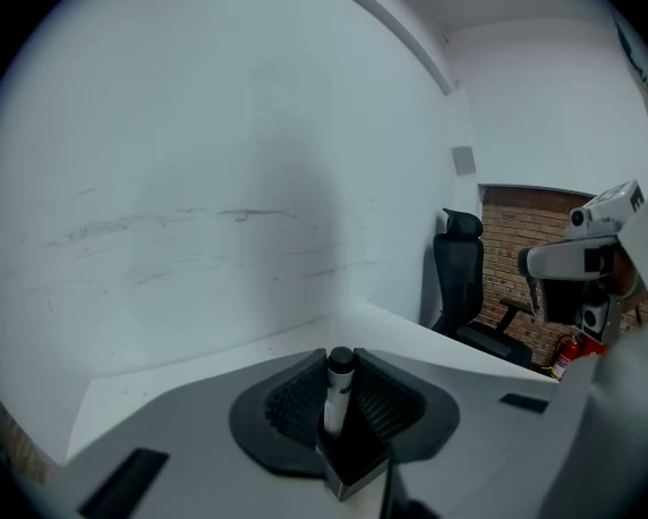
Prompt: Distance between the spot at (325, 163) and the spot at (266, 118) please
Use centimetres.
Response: 16.7

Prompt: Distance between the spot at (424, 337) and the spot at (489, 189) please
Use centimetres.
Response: 141.2

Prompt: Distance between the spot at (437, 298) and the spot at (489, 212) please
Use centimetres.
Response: 81.6

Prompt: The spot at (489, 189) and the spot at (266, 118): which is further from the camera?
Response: spot at (489, 189)

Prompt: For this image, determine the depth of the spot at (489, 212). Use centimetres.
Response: 97.2

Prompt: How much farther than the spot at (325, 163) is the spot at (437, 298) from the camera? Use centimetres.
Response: 66.6

